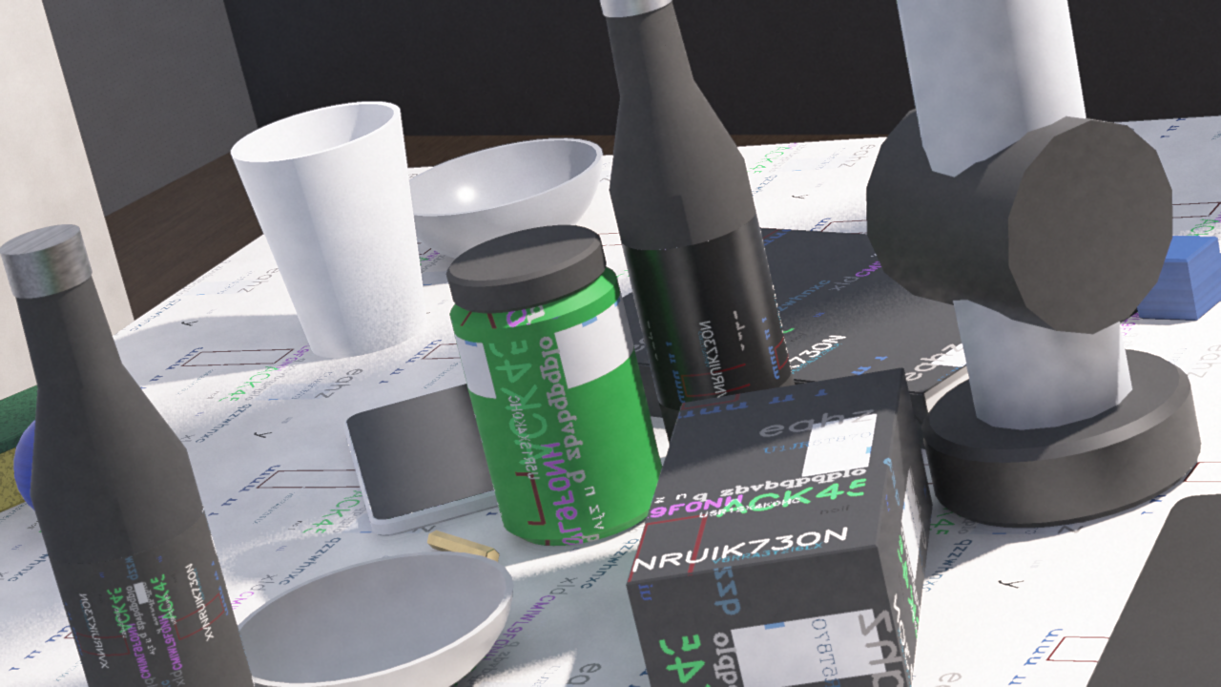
How long would a straight line from the bottle located at [115, 491] to the bowl located at [504, 185] be? I need it in m. Just about 0.7 m.
Please report the distance between the lens and the bowl located at [504, 185]. I need it in m. Depth: 1.9 m.
Which one is less deep in the scene, the spot at [638, 87] or the bottle located at [115, 491]? The bottle located at [115, 491], by the look of it.
Give me the depth of the box located at [787, 540]. I need it in m. 1.2 m.
